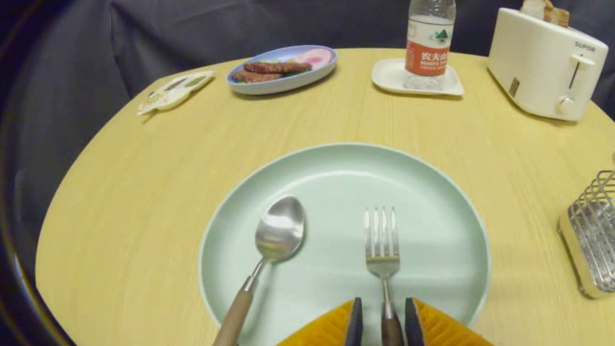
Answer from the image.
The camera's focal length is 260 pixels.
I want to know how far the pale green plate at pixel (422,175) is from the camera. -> About 7.8 inches
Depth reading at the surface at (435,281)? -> About 5.7 inches
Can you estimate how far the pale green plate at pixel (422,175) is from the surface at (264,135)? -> About 8.1 inches
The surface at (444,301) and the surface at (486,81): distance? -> About 16.9 inches
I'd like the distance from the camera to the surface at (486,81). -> About 14.2 inches
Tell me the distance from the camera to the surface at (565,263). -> About 4.7 inches
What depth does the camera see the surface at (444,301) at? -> About 5.2 inches
